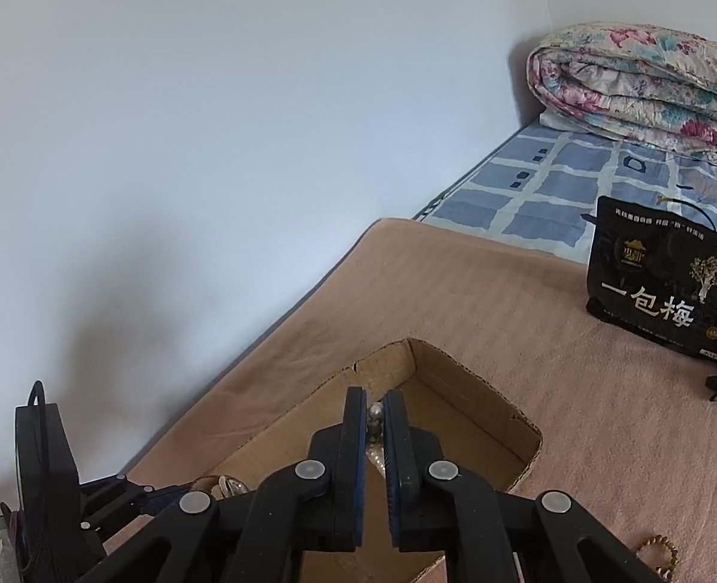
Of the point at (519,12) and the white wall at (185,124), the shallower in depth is the white wall at (185,124).
